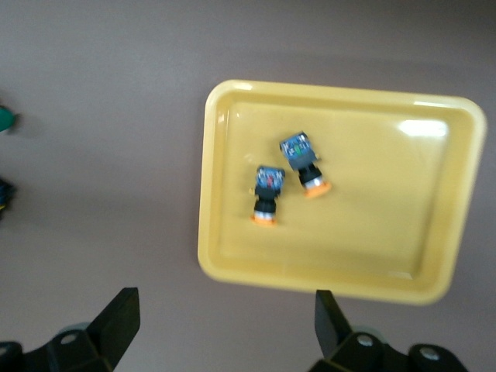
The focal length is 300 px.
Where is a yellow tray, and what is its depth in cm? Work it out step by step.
Position in the image: (400, 153)
Edges: (201, 180), (469, 203)
Span in pixels = sqrt((469 - 201)^2 + (203 - 180)^2) = 269 px
Physical span: about 33.7 cm
Distance from the camera = focal length * physical span / span in pixels = 300 * 33.7 / 269 = 37.6 cm
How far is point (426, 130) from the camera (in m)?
0.38
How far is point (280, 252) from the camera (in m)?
0.43
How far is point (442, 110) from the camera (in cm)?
35.7
